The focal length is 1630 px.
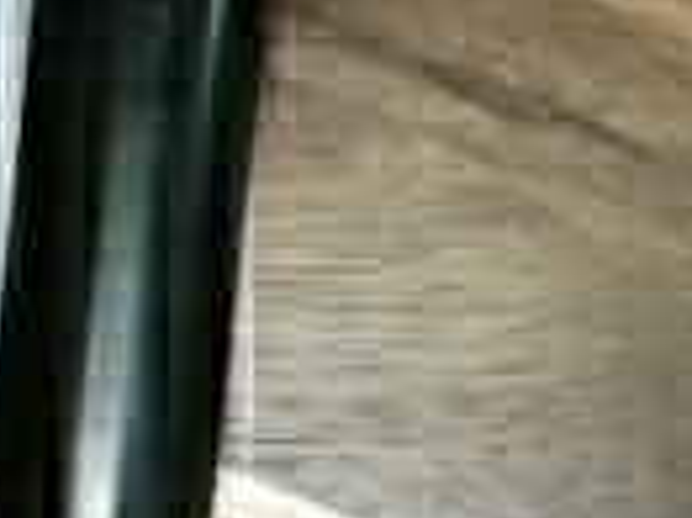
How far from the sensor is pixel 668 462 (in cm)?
21.6

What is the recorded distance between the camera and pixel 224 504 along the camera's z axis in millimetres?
210

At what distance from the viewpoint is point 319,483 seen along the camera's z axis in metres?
0.211

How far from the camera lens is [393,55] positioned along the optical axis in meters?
0.210

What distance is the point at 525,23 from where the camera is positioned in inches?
8.36

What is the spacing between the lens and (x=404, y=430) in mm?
212

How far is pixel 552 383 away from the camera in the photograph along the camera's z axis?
214 mm
